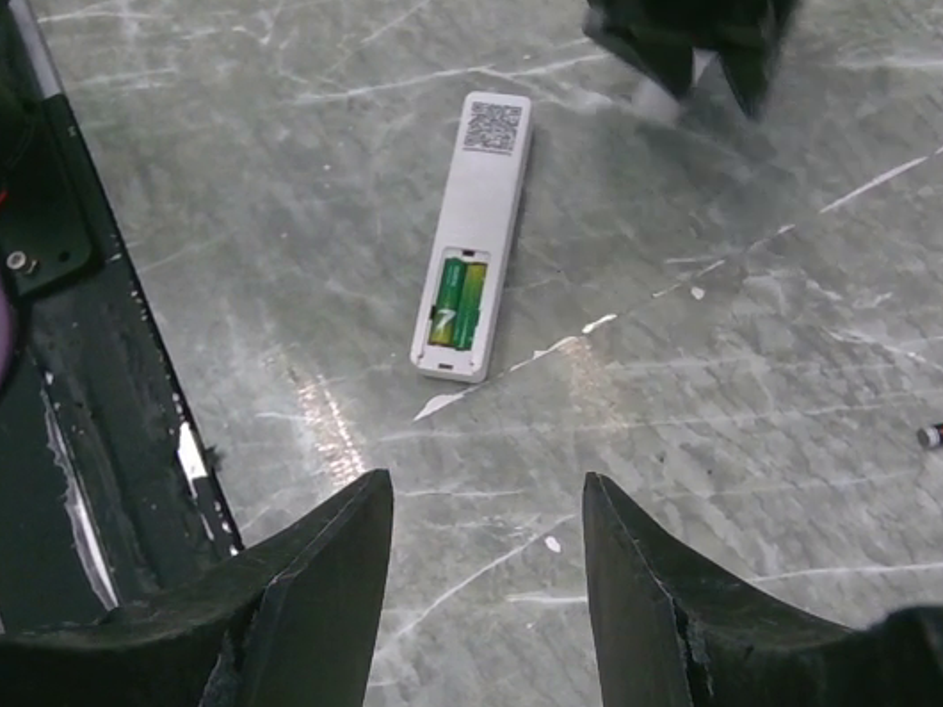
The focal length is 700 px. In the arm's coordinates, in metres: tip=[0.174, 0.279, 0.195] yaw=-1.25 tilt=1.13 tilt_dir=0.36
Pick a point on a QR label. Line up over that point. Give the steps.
QR label: pixel (493, 123)
Going straight down, the gripper lands at: (538, 541)
Offset right in the picture ≈ -0.019 m
Offset up in the picture ≈ 0.206 m
Picture right, in the arm's axes = (cos(yaw), sin(yaw)) = (cos(-1.25), sin(-1.25)) = (0.315, -0.949)
Picture up, in the arm's axes = (-sin(yaw), cos(yaw)) = (0.949, 0.315)
Move = offset right × picture right + offset up × picture up = -0.019 × (0.315, -0.949) + 0.206 × (0.949, 0.315) = (0.190, 0.083) m
Goal = tip + move = (0.174, 0.279) + (0.190, 0.083) = (0.364, 0.362) m
Distance to move = √(0.190² + 0.083²) = 0.207 m
Lined up before moving (within 0.02 m)? 0.207 ≥ 0.02, so no
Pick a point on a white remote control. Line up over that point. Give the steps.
White remote control: pixel (454, 328)
Going straight down, the gripper lands at: (538, 541)
Offset right in the picture ≈ -0.038 m
Offset up in the picture ≈ 0.098 m
Picture right, in the arm's axes = (cos(yaw), sin(yaw)) = (cos(-1.25), sin(-1.25)) = (0.315, -0.949)
Picture up, in the arm's axes = (-sin(yaw), cos(yaw)) = (0.949, 0.315)
Move = offset right × picture right + offset up × picture up = -0.038 × (0.315, -0.949) + 0.098 × (0.949, 0.315) = (0.081, 0.067) m
Goal = tip + move = (0.174, 0.279) + (0.081, 0.067) = (0.255, 0.346) m
Distance to move = √(0.081² + 0.067²) = 0.105 m
Lined up before moving (within 0.02 m)? 0.105 ≥ 0.02, so no
